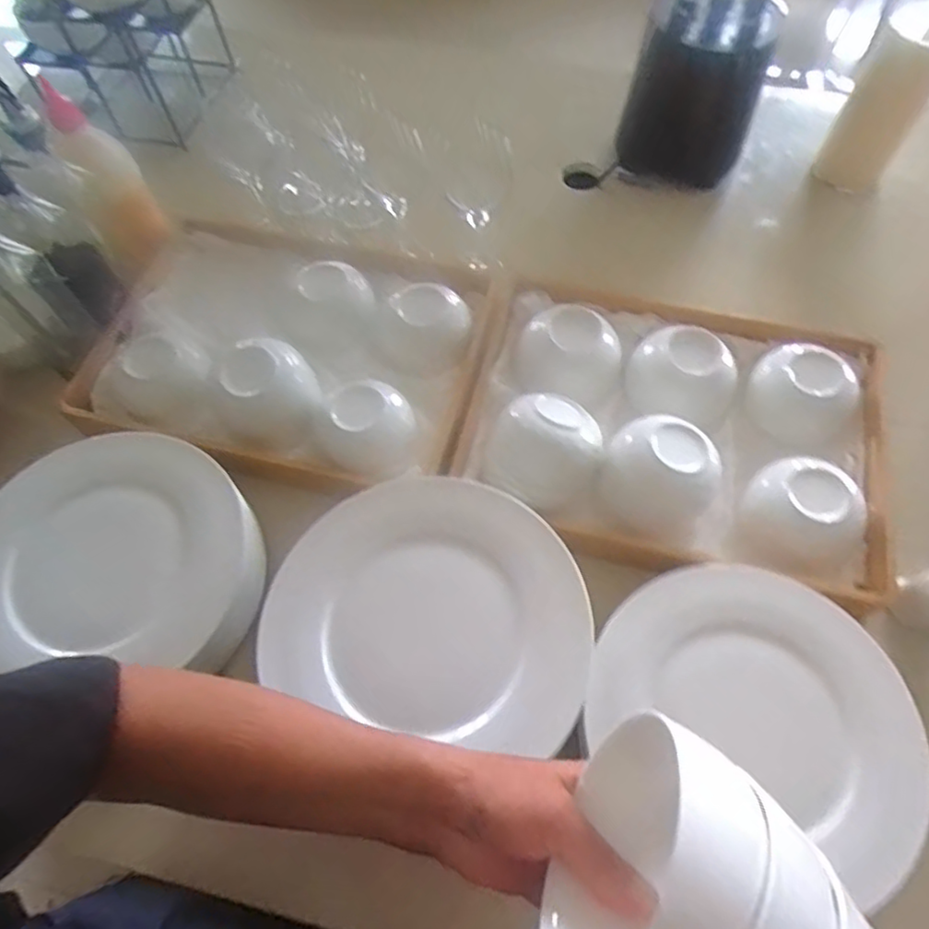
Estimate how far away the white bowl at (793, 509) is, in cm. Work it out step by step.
Edges: (736, 516), (867, 516)
Physical span ≈ 12.4 cm
Apparent span = 867 - 736 = 131 px
Focal length ≈ 630 px
Depth = focal length · physical span / apparent span = 630 · 12.4 / 131 = 59.6 cm
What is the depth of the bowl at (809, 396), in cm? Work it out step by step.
Edges: (745, 396), (860, 396)
Physical span ≈ 12.1 cm
Apparent span = 860 - 745 = 115 px
Depth = focal length · physical span / apparent span = 630 · 12.1 / 115 = 66.3 cm
